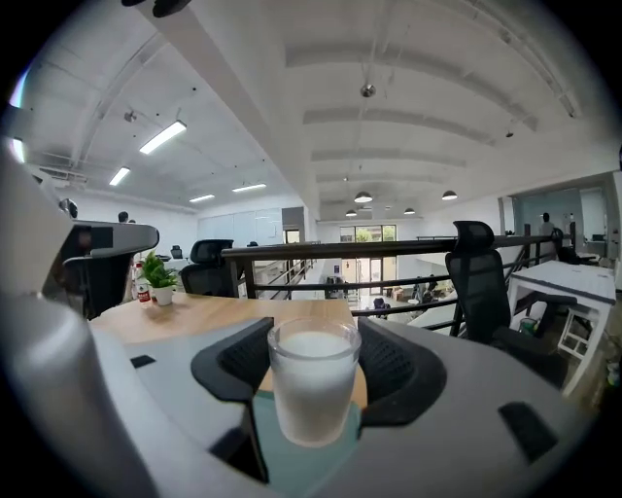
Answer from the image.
(1) Taking point (395,159) as the reference, how far behind it is point (279,181) in depth?
A. 1.5m B. 0.7m
Solution: A
(2) Taking point (219,124) as the reference, how far behind it is point (253,169) in depth?
A. 1.7m B. 1.2m C. 0.9m D. 2.4m
Solution: D
(3) Taking point (298,307) as the reference, how far behind it is point (219,150) in depth?
A. 0.8m B. 1.8m C. 1.2m D. 2.7m
Solution: D
(4) Camera-to-point (263,218) range?
A. 11.6m B. 23.0m C. 5.8m D. 45.7m
Solution: C
